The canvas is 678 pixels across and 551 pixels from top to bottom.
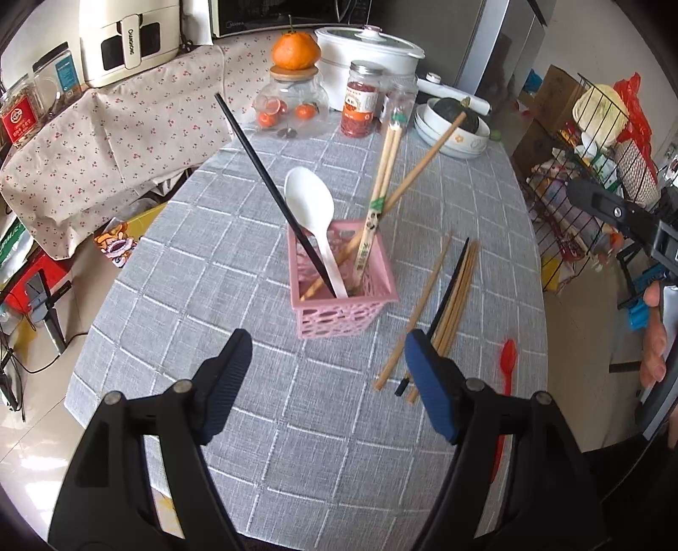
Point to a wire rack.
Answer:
[593, 140]

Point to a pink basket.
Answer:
(343, 296)

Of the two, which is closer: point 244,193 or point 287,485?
point 287,485

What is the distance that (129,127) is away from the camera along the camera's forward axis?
373mm

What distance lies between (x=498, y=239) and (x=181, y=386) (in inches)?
17.67

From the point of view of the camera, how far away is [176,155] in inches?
18.94

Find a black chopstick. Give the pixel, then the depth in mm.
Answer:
[270, 187], 180 mm

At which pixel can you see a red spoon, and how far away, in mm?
[505,369], 251 mm

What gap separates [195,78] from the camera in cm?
39.7

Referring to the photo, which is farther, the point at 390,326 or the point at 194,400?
the point at 390,326

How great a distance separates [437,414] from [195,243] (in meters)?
0.313

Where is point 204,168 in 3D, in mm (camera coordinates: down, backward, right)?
(-161, -369, -200)

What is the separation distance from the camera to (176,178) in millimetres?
544

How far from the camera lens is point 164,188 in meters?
0.553

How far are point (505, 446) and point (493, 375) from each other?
0.098 metres

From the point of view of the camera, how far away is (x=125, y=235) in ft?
1.508

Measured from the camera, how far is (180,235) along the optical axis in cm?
30.0

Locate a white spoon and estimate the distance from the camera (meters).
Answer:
[312, 203], 0.194 meters

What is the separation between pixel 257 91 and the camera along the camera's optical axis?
0.532m

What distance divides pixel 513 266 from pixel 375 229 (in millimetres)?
290

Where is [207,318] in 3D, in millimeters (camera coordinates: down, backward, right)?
(55, -254, -127)

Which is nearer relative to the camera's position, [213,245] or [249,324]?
[249,324]
